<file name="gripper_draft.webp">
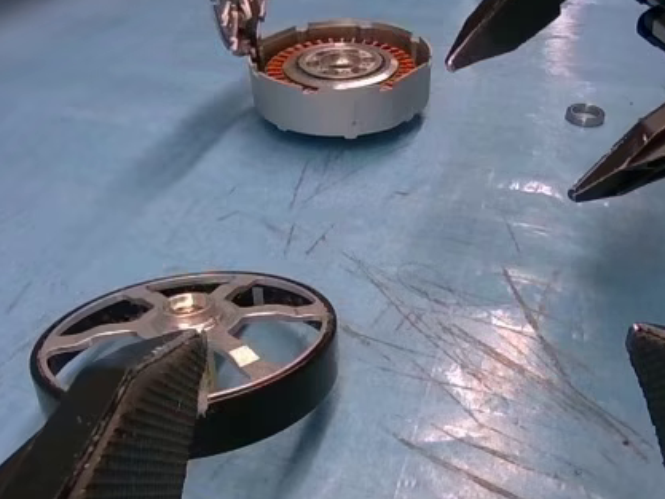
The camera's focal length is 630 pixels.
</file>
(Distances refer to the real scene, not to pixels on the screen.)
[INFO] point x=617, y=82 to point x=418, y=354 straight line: 26 cm
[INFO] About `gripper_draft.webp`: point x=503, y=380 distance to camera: 19 cm
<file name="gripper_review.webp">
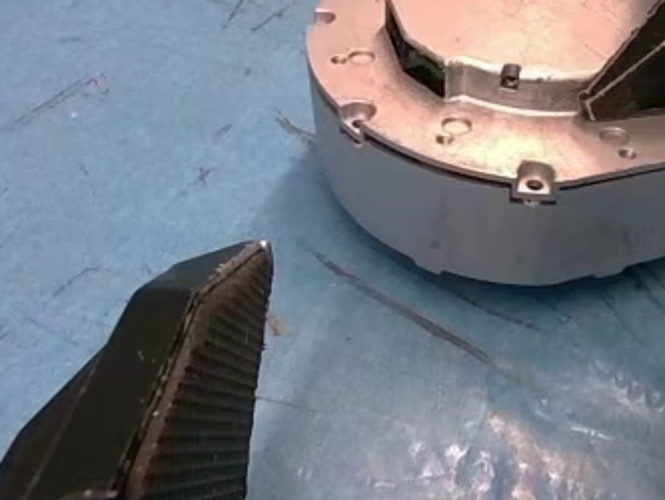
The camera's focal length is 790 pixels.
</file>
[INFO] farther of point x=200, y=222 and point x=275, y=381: Point x=200, y=222
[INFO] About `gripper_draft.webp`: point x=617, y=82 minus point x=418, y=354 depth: 17 cm
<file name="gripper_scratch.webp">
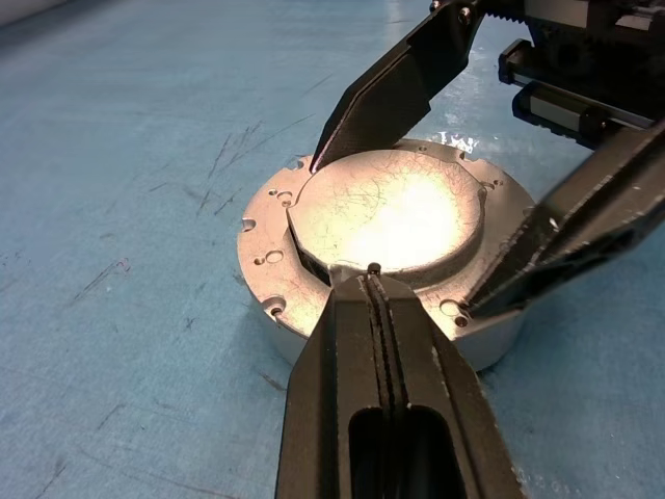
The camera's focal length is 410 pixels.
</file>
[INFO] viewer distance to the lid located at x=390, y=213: 12 cm
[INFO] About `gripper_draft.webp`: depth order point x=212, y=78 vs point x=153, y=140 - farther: Point x=212, y=78
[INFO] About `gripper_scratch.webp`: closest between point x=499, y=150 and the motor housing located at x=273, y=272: The motor housing located at x=273, y=272
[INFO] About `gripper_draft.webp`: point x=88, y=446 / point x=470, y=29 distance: 20 cm
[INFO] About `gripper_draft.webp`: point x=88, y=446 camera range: 7 cm
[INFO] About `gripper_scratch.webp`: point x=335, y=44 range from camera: 34 cm
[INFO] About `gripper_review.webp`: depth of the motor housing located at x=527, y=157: 13 cm
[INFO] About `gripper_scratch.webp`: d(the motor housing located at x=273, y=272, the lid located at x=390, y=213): 4 cm
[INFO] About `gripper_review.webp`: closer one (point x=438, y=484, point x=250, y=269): Point x=250, y=269
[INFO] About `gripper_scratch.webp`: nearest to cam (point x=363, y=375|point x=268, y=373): Point x=363, y=375
